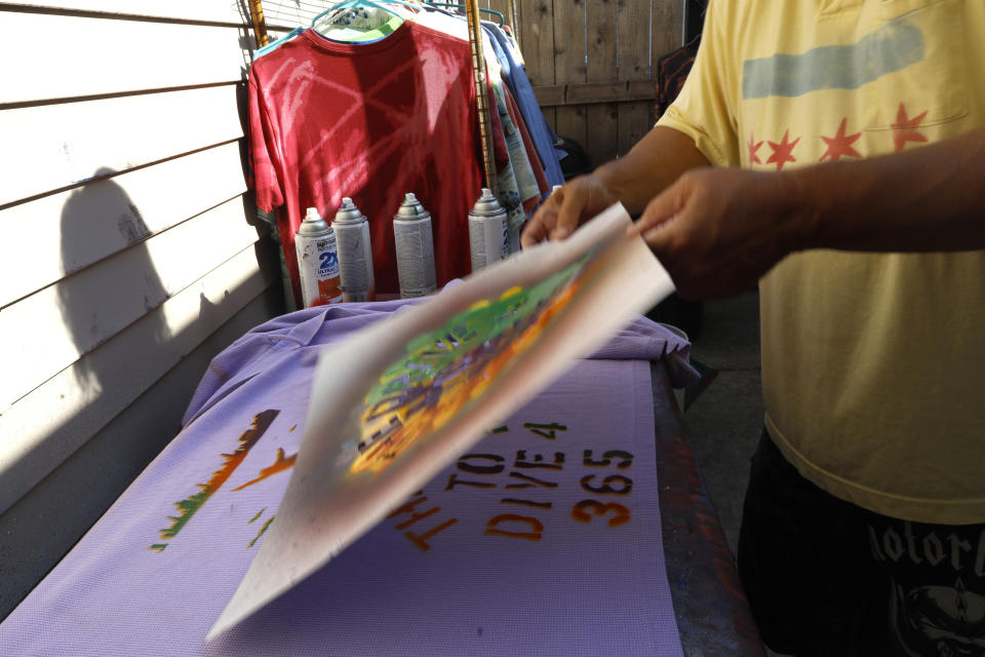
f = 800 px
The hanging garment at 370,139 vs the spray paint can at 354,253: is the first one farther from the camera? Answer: Yes
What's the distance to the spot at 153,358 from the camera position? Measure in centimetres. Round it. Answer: Roughly 129 cm
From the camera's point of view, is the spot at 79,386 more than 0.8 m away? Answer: Yes
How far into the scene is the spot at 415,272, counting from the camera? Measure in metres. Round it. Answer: Roughly 1.45 m
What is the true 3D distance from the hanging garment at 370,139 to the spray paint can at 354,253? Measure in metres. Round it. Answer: Roughly 0.35 m
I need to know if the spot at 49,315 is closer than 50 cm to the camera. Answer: No
